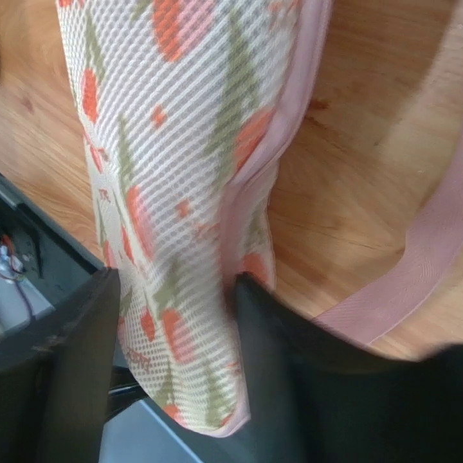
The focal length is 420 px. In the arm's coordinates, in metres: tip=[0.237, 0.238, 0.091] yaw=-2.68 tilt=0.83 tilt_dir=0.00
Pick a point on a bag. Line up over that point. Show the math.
Bag: at (193, 69)
Going straight down, the gripper lands at: (176, 277)
Offset right in the image ≈ 0.007 m
Offset up in the image ≈ 0.072 m
Image right, in the arm's axes = (cos(yaw), sin(yaw)) = (cos(-2.68), sin(-2.68)) = (-0.895, -0.445)
Image up, in the arm's axes = (-sin(yaw), cos(yaw)) = (0.445, -0.895)
Move = offset right × image right + offset up × image up = 0.007 × (-0.895, -0.445) + 0.072 × (0.445, -0.895) = (0.026, -0.068) m
Goal = tip + move = (0.237, 0.238) + (0.026, -0.068) = (0.263, 0.170) m
Distance to move = √(0.026² + (-0.068)²) = 0.073 m
Lined up already (within 0.02 m)? 0.073 ≥ 0.02, so no
